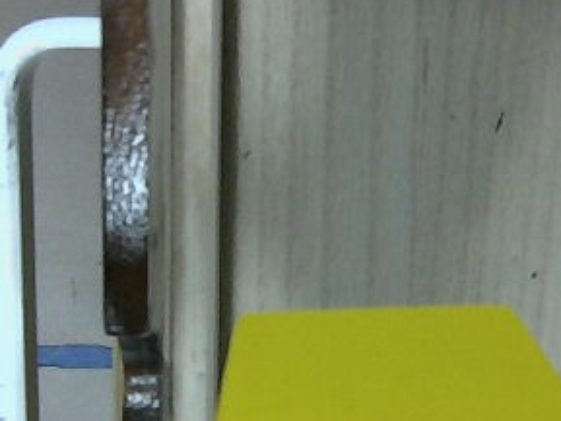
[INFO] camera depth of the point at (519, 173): 9.9 inches
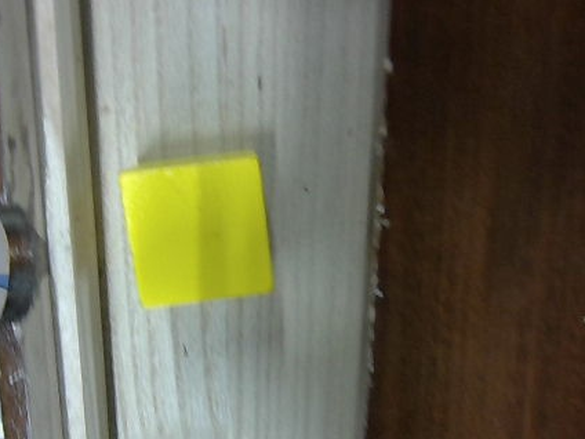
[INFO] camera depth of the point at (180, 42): 10.3 inches
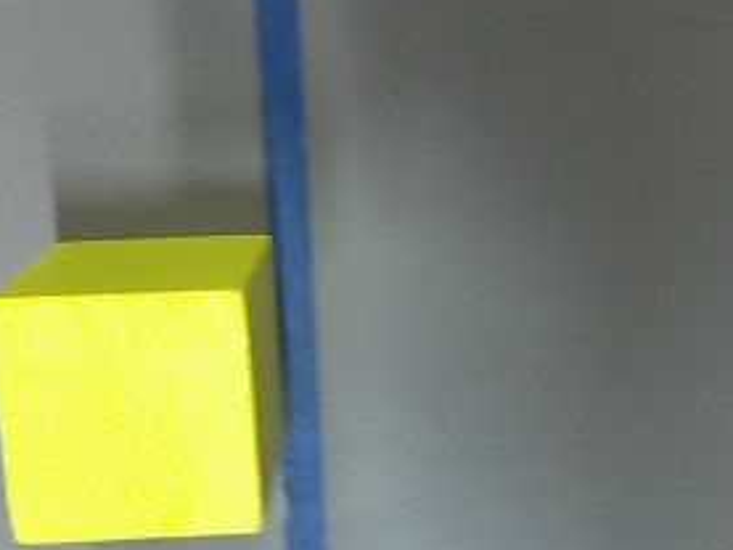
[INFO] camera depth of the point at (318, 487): 12.0 inches
